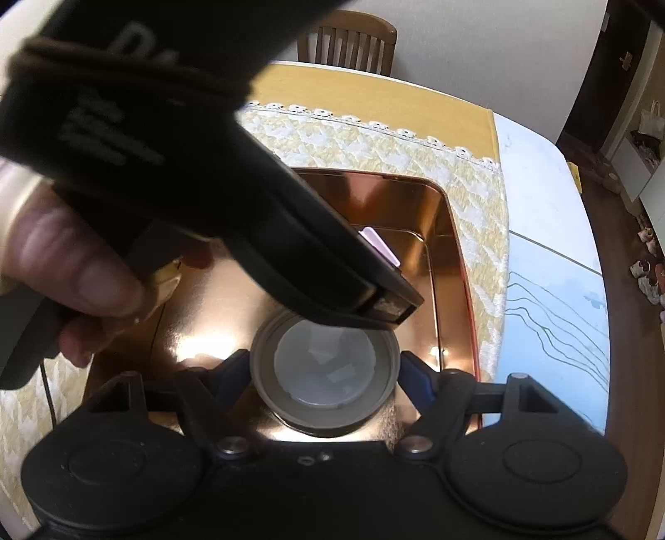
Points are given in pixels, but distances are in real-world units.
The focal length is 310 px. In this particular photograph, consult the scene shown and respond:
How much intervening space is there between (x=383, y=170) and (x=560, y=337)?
0.223 metres

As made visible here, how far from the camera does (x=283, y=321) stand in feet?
0.473

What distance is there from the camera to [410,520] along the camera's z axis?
37 mm

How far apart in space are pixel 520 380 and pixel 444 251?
0.112 m

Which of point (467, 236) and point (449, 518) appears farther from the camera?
point (467, 236)

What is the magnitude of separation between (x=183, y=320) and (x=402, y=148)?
27.2 cm

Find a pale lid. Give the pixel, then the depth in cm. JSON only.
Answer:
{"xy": [325, 370], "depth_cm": 13.5}

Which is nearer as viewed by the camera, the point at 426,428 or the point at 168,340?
the point at 426,428

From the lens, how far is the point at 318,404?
4.98 inches

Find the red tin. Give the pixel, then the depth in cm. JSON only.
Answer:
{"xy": [453, 233], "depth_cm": 16.4}

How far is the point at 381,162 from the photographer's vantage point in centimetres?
29.1

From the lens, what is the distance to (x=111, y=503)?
1.26 inches

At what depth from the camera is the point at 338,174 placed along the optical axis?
18.9 centimetres

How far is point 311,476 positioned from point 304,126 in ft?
1.159

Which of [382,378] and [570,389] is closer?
[382,378]

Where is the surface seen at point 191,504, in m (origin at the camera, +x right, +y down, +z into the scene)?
(-0.023, 0.037, 0.038)

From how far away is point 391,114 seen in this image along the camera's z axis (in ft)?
1.138

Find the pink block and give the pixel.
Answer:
[380, 245]

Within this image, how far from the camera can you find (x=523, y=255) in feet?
0.778

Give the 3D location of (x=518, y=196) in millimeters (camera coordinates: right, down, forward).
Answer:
(206, -94, 278)
